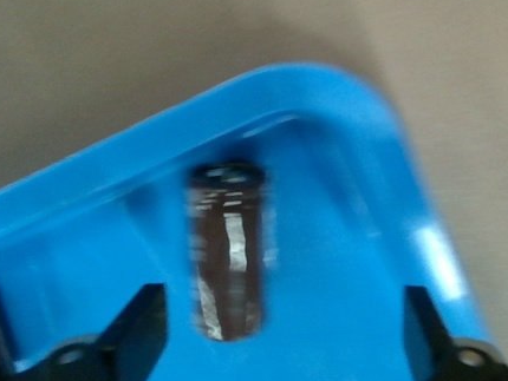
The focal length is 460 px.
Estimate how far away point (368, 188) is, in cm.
15.8
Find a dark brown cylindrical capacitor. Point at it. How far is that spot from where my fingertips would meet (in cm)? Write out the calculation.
Where the fingertips would meet: at (284, 315), depth: about 16.4 cm
Dark brown cylindrical capacitor: at (223, 190), depth: about 15.6 cm
Ahead = object depth - fingertip depth = 15.6 - 16.4 = -0.8 cm
Right of the fingertips: about -2.0 cm
Down from the fingertips: about -4.6 cm
Distance = sqrt(ahead^2 + right^2 + down^2) = sqrt((-0.8)^2 + (-2.0)^2 + (-4.6)^2) = 5.1 cm
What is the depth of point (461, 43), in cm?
16.6
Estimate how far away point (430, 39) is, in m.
0.166
